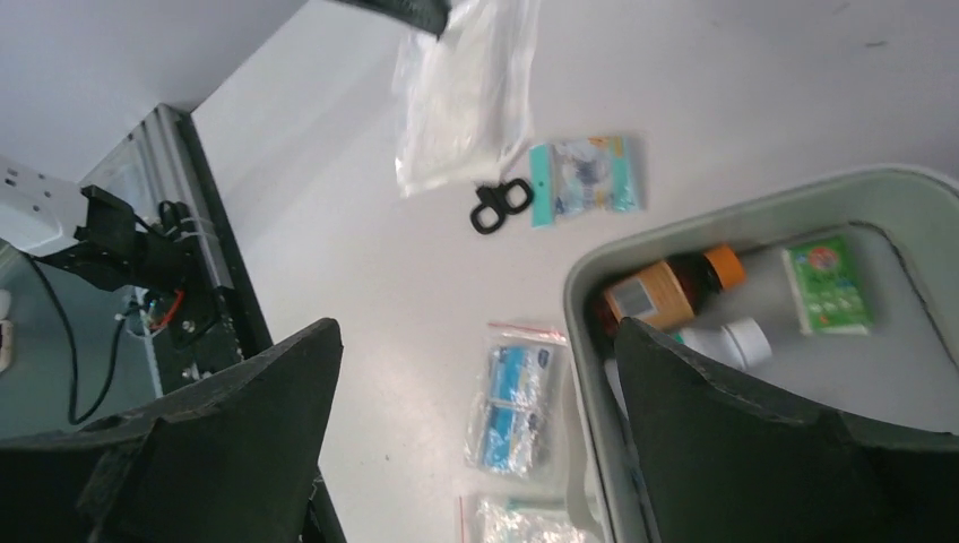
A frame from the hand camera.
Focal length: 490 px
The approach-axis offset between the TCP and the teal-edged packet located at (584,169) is 24.2 cm.
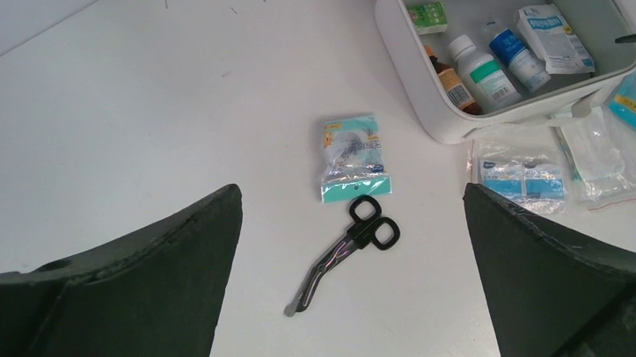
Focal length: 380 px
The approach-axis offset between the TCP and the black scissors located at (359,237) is 10.1 cm.
